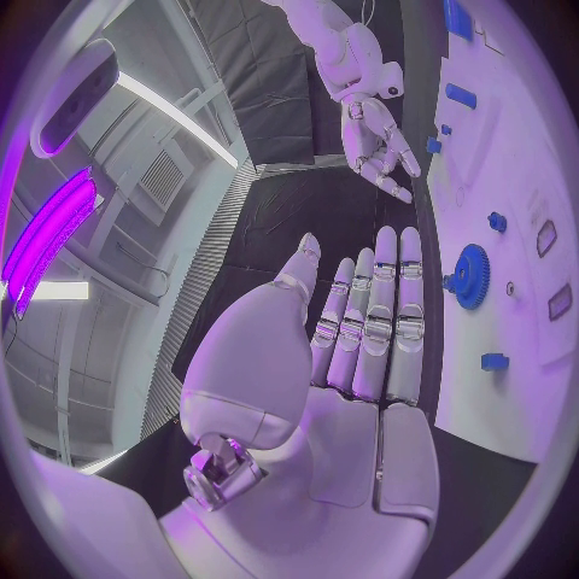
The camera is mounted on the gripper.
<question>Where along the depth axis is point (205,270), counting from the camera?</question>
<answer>About 1.26 m.</answer>
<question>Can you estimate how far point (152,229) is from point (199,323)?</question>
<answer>About 1.48 m.</answer>
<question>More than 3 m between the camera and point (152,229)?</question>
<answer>Nope.</answer>
